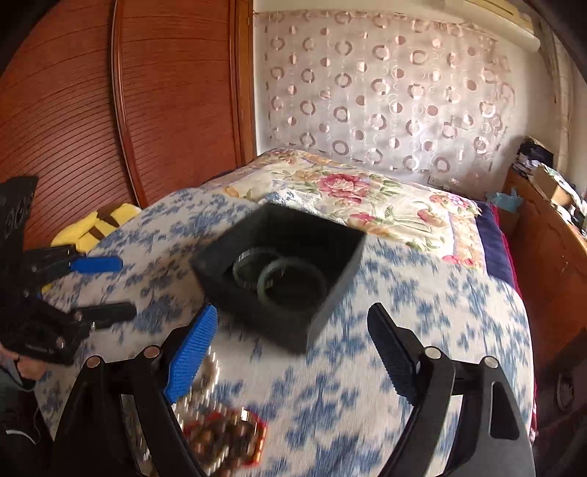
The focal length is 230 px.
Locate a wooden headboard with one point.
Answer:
(110, 110)

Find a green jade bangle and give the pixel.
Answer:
[293, 284]

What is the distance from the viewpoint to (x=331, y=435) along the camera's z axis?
0.125 meters

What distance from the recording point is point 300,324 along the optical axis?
0.475 feet

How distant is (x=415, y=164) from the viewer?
166.4 cm

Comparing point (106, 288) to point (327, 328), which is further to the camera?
point (106, 288)

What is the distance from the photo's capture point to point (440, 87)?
3.771 feet

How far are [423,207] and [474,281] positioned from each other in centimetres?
84.4

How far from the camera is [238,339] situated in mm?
194

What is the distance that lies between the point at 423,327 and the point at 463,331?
5.4 cm

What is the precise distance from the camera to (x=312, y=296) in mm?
223

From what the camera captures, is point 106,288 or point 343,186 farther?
point 343,186

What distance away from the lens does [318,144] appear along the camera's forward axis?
1976 mm

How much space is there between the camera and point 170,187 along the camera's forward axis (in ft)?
3.037

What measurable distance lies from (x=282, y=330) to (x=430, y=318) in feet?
0.529

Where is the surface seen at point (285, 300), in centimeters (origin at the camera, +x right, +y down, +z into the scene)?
(-0.6, 5.2, 22.2)

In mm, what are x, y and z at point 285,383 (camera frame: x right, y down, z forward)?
(-5, 112, 162)

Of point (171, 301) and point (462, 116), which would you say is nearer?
point (171, 301)

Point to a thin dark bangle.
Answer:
(244,266)

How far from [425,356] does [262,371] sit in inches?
5.59
